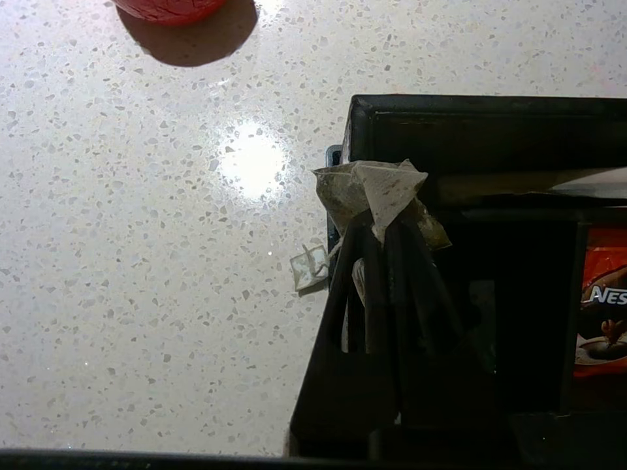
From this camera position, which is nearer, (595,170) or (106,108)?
(595,170)

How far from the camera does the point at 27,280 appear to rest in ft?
0.685

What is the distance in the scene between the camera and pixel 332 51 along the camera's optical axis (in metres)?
0.220

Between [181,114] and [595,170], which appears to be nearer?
[595,170]

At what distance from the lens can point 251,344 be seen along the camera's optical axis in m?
0.207

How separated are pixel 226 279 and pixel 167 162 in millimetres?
65

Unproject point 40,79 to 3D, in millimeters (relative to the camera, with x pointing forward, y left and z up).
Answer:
(220, 135, 77)

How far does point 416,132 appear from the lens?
0.467ft

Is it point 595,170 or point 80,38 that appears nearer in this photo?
point 595,170

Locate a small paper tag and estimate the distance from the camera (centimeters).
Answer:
(311, 266), 21.1 centimeters

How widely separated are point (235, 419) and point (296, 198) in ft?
0.362

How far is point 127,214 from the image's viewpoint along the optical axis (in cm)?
21.2

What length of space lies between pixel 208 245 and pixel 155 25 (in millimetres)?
117

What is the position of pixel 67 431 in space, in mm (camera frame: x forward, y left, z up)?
(202, 113, -90)

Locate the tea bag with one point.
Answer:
[375, 189]

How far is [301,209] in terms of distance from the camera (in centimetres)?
21.3

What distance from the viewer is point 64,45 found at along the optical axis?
222 millimetres

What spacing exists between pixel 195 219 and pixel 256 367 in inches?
3.05

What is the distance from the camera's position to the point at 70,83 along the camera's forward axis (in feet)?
0.720
